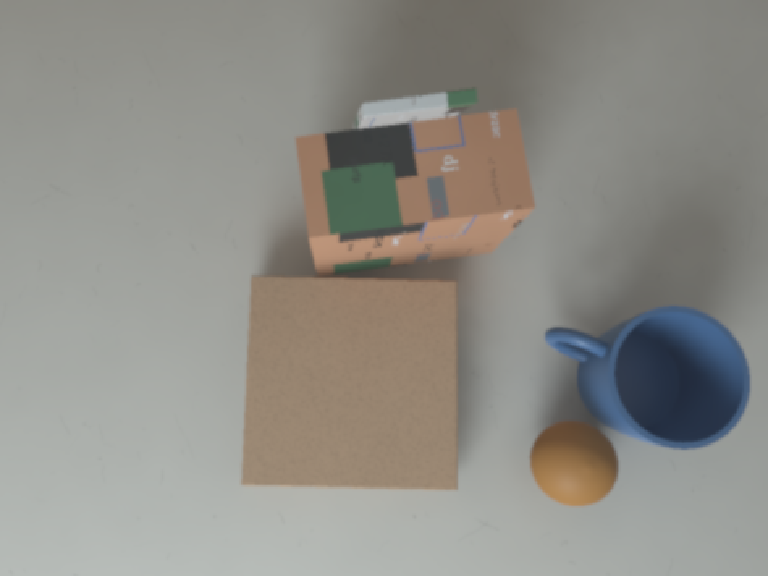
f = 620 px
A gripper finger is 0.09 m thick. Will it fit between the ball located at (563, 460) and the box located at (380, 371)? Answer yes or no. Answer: No
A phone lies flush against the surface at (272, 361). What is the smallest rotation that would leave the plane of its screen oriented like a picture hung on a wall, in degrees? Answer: Around 90°
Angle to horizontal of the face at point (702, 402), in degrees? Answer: Around 84°
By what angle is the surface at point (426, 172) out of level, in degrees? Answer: Around 0°
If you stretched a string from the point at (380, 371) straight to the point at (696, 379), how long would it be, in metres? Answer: Around 0.22 m
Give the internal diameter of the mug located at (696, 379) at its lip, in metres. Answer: Around 0.08 m
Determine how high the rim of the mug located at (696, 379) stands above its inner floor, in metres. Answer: Around 0.06 m
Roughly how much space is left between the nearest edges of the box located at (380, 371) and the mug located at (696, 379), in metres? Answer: Around 0.06 m
